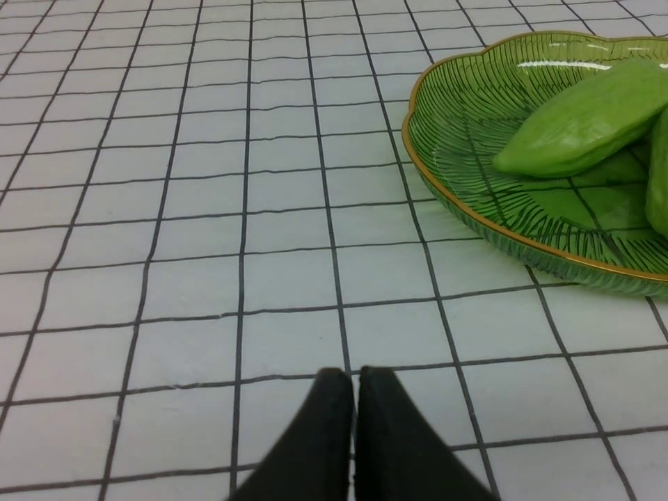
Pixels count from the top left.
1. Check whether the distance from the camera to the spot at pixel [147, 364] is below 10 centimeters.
No.
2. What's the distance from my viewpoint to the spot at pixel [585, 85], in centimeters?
36.1 centimeters.
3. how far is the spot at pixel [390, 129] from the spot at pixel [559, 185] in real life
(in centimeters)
11.4 centimeters.
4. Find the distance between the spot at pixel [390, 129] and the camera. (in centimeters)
41.2 centimeters.
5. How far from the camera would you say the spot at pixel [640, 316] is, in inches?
11.3 inches.
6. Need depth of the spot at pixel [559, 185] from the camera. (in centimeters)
36.0 centimeters.
